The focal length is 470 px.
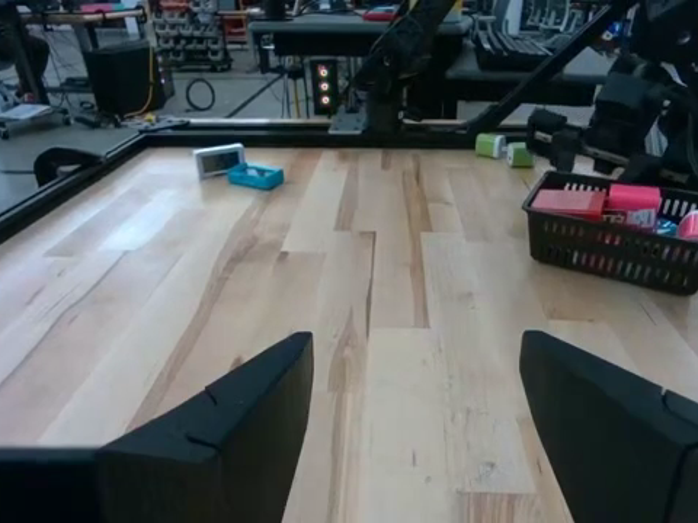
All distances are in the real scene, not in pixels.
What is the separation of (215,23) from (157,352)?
4.297m

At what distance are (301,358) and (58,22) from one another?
424.2cm

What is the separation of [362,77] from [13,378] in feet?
1.806

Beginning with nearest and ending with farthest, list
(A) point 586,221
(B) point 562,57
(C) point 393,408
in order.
(C) point 393,408 → (A) point 586,221 → (B) point 562,57

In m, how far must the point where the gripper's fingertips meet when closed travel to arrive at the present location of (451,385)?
0.179

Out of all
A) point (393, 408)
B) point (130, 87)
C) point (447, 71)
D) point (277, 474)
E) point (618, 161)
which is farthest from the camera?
point (130, 87)

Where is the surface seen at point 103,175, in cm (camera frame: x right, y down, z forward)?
(-30.6, -10.8, 60.8)

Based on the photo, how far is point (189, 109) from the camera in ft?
11.160

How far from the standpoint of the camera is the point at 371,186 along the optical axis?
557 millimetres

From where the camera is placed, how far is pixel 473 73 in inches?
36.70

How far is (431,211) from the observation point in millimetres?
493

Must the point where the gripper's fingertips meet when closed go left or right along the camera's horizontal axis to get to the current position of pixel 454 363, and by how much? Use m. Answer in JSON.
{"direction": "right", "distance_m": 0.049}

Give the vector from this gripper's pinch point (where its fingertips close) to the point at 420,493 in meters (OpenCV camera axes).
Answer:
(0.016, 0.087, 0.105)

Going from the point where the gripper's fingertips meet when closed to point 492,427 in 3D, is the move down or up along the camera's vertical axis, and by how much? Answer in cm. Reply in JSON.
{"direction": "down", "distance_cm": 6.9}

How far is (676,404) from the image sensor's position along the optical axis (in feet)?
0.218

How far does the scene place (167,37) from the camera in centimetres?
392.8

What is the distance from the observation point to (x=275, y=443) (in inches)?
3.07

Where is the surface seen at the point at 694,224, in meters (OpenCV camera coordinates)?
(0.252, -0.027, 0.327)

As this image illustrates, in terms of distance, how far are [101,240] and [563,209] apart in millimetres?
411

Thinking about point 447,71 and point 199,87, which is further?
point 199,87

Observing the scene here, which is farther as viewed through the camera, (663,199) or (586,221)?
(663,199)

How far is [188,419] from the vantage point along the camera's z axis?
65 mm

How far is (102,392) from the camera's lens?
0.910 feet

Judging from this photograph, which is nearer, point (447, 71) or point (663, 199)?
point (663, 199)

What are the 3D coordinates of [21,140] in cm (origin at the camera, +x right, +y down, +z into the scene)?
(-223.5, -82.9, 333.8)

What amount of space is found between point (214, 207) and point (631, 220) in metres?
0.400

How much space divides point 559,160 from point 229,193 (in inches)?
14.56
